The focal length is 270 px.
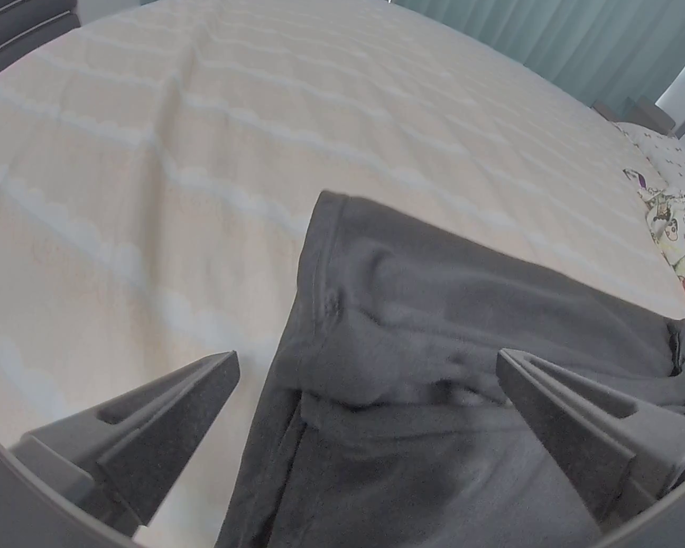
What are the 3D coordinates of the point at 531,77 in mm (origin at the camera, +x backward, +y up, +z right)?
(-663, 661, 661)

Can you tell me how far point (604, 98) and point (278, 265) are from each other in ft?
6.69

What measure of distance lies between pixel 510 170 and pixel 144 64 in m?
0.42

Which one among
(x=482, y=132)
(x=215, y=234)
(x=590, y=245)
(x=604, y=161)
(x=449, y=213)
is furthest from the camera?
(x=604, y=161)

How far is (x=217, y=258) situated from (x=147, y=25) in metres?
0.42

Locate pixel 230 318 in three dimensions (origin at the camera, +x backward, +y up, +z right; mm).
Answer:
(-126, -22, -52)

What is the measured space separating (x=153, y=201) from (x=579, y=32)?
1.84 meters

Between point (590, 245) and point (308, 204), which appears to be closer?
point (308, 204)

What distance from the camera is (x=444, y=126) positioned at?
0.26 m

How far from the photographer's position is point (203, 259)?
135 mm

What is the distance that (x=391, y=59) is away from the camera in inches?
13.13

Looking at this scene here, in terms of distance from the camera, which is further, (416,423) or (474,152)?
(474,152)

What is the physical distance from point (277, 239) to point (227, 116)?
0.12 meters

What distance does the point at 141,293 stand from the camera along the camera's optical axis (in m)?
0.12

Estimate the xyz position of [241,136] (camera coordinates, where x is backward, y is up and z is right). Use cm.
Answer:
(-18.1, 9.9, -7.7)

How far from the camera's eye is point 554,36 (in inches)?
31.93

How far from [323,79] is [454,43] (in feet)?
2.10

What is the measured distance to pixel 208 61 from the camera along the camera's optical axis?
0.22 m

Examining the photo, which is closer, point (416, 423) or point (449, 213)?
point (416, 423)

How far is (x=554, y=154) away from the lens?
0.33m

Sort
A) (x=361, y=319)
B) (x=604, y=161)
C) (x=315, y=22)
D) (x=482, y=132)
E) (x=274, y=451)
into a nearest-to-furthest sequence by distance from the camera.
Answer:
(x=274, y=451) < (x=361, y=319) < (x=482, y=132) < (x=315, y=22) < (x=604, y=161)

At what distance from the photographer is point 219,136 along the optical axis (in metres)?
0.18

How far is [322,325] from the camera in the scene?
4.38 inches
